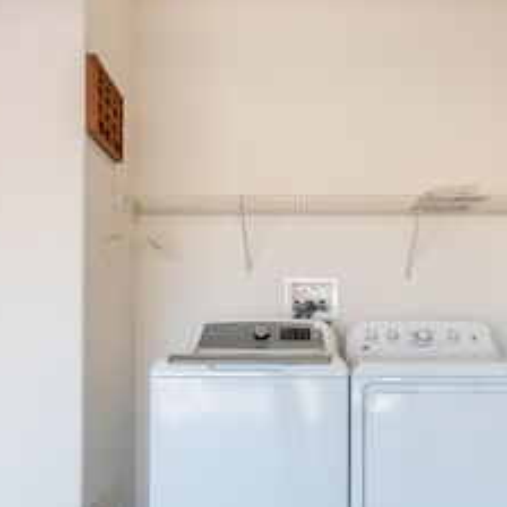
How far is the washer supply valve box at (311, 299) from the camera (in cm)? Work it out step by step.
Edge pixels: (285, 299), (338, 299)
Actual span ~ 24.4 cm
Span in pixels = 338 - 285 = 53 px
Focal length ~ 640 px
Depth = focal length * actual span / span in pixels = 640 * 24.4 / 53 = 294.6 cm
